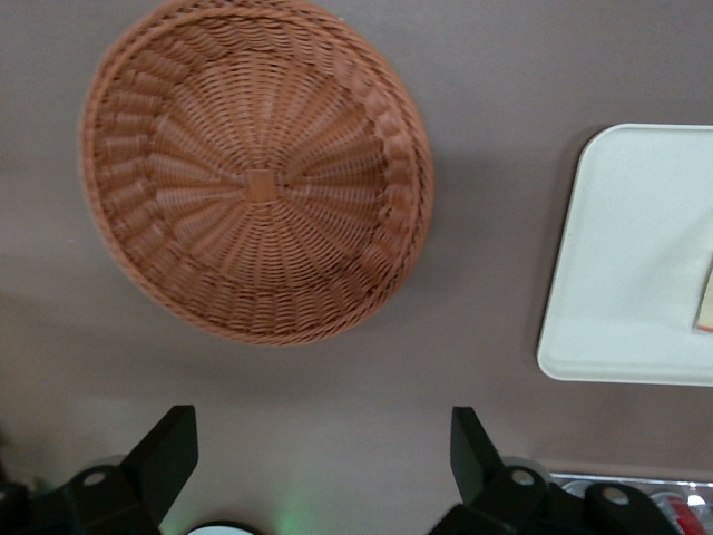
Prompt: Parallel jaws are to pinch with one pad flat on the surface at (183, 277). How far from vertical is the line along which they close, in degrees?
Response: ~55 degrees

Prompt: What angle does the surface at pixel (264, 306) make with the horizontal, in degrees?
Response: ~50 degrees

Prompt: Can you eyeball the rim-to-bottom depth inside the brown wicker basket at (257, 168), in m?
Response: ~0.05 m

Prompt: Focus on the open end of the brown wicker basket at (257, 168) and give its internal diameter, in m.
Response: ~0.27 m

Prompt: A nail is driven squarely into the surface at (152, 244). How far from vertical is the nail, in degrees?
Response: ~57 degrees

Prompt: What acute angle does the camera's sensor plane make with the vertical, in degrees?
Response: ~66 degrees

